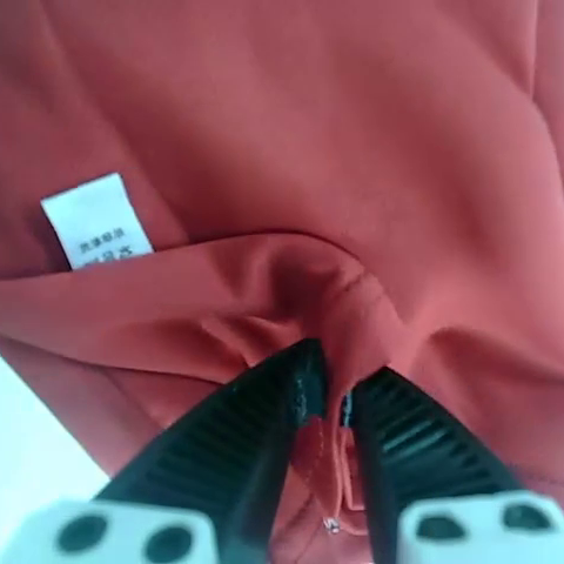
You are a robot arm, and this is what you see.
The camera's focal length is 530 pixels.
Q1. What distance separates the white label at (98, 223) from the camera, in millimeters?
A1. 127

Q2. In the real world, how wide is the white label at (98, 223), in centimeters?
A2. 1.9

